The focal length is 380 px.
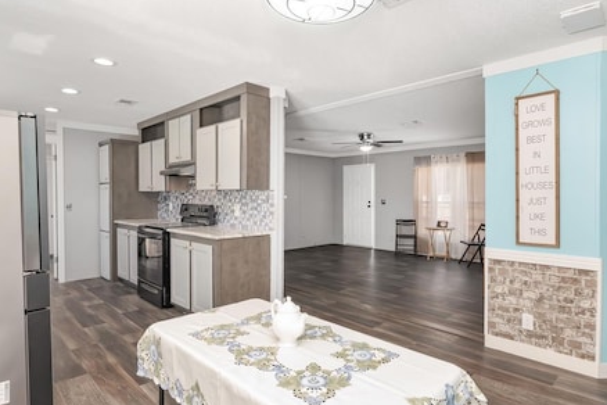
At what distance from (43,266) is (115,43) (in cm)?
165

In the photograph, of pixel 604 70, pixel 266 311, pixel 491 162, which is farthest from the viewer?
pixel 491 162

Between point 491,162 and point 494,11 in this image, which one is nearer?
point 494,11

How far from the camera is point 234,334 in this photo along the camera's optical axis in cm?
173

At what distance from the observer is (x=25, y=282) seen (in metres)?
2.28

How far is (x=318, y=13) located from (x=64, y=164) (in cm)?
563

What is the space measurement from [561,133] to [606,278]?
3.66 feet

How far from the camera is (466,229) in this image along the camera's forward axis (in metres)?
7.52

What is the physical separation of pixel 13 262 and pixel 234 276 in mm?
2003

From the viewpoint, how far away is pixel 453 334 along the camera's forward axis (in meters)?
3.53

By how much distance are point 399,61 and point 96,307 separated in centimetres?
430

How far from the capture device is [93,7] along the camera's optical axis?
2.32 metres

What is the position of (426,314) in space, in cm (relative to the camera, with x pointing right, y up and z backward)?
(139, -125, -418)

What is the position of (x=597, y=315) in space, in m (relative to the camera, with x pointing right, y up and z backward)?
(2.16, -0.82, -2.63)

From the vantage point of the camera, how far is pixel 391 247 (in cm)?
883

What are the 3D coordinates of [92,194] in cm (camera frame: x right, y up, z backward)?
(-328, 13, -612)

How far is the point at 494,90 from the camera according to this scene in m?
3.11

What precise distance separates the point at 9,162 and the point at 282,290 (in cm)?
281

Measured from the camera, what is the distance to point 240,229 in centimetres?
464

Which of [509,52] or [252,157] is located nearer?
[509,52]

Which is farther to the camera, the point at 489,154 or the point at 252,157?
the point at 252,157

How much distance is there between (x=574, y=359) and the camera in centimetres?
273

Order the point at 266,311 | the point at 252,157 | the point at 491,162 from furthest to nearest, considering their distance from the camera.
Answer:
the point at 252,157, the point at 491,162, the point at 266,311
